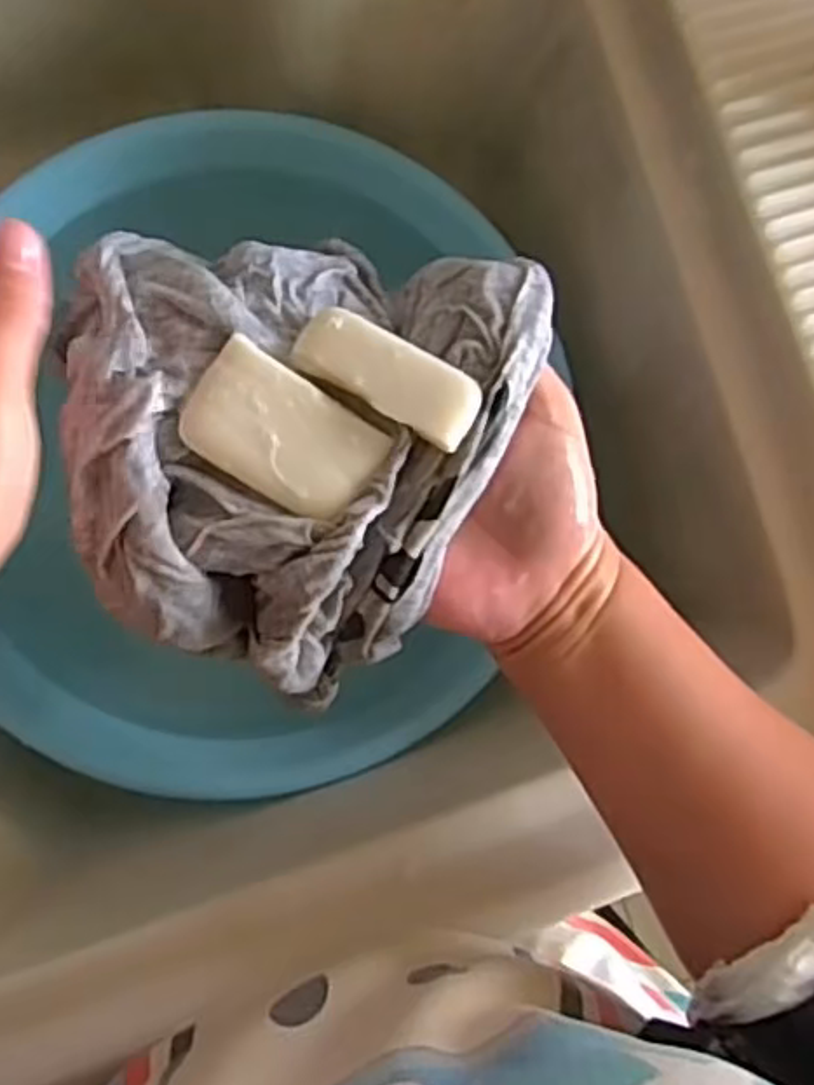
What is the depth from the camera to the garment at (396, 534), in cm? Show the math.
Edge pixels: (56, 351), (553, 351)
Real size across the view ≈ 16.2 cm
Size in the image = 553 − 56 = 497 px
Focal length ≈ 980 px
Distance from the camera = focal length × real size ÷ size in the image = 980 × 16.2 ÷ 497 = 31.9 cm
